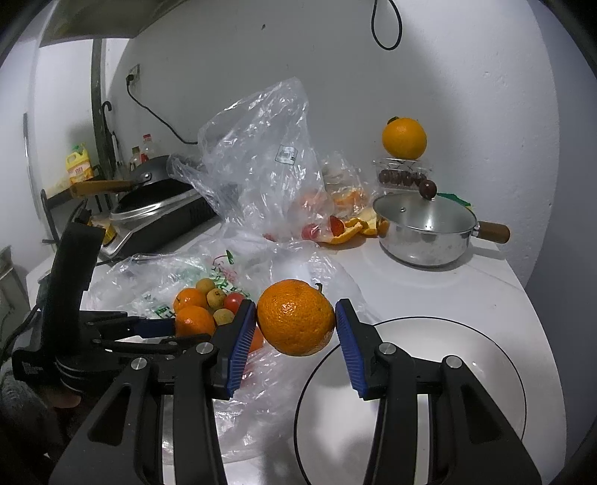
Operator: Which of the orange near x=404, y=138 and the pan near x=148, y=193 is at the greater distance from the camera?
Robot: pan
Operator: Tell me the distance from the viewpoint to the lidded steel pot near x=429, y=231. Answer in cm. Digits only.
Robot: 25.4
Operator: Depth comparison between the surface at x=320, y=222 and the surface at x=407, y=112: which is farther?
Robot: surface at x=407, y=112
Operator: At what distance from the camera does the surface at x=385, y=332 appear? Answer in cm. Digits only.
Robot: 17.6
